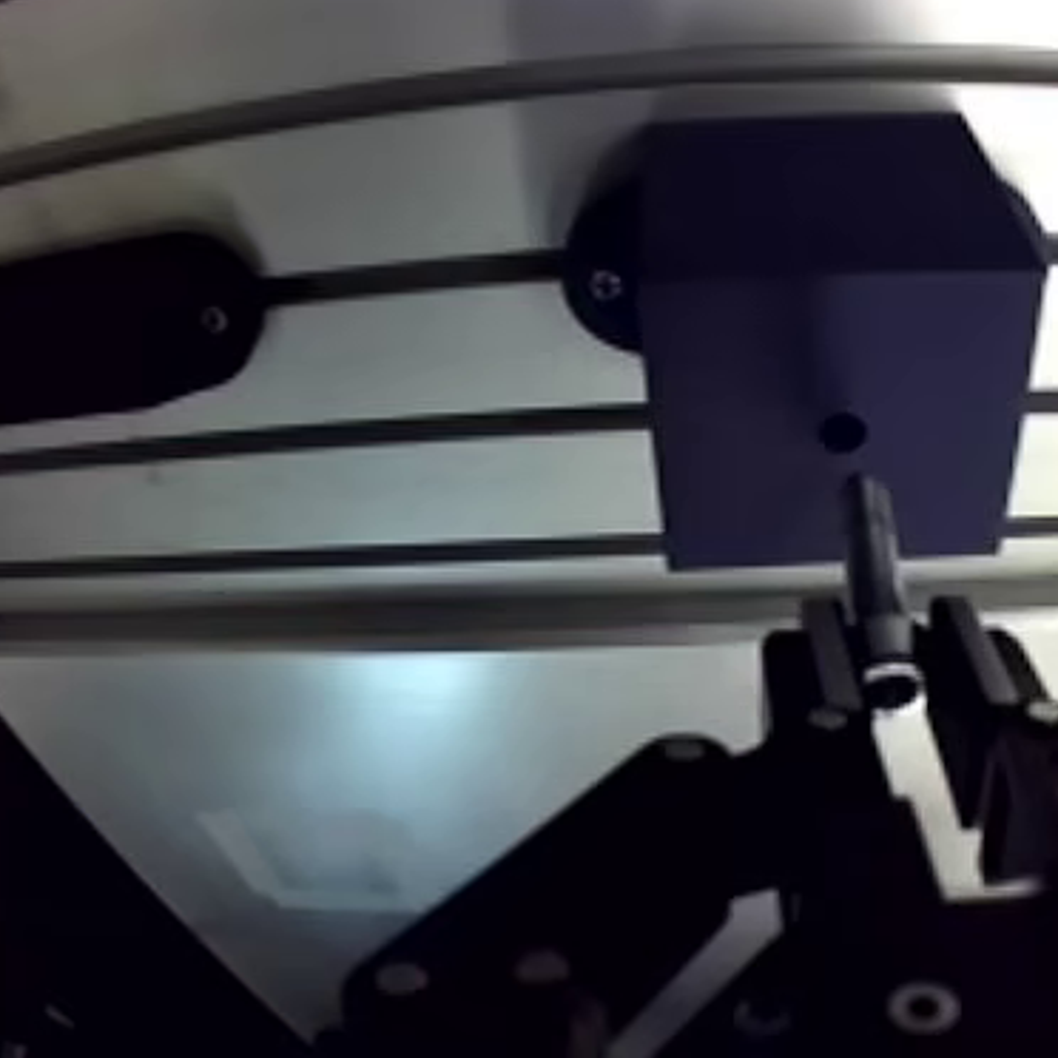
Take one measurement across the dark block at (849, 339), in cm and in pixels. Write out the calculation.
True size ≈ 7.3 cm
Edges: (645, 346), (1034, 333)
Size in the image = √((1034 − 645)² + (346 − 333)²) = 389 px
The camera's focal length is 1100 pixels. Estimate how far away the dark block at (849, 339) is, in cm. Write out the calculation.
Distance from the camera = focal length × true size / size in the image = 1100 × 7.3 / 389 = 20.6 cm
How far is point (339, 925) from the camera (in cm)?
51.0
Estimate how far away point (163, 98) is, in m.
0.225
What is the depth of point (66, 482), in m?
0.314
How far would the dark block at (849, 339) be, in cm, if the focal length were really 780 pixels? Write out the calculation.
Distance from the camera = focal length × true size / size in the image = 780 × 7.3 / 389 = 14.6 cm
